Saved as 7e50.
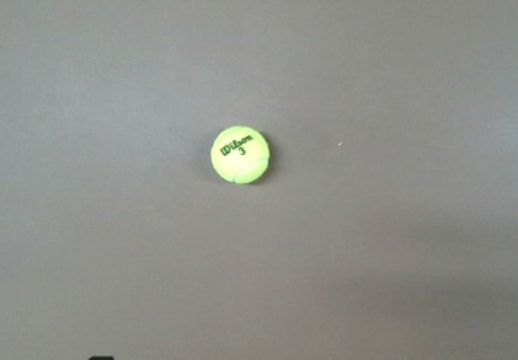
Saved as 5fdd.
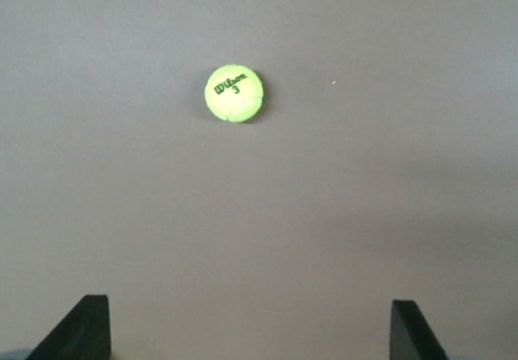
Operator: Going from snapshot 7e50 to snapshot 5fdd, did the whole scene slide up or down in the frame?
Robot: up
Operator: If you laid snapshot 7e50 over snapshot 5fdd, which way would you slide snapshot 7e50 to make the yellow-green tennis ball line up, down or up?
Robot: up
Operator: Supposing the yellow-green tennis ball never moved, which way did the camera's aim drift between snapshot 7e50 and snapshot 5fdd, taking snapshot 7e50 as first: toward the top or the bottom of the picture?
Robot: the bottom
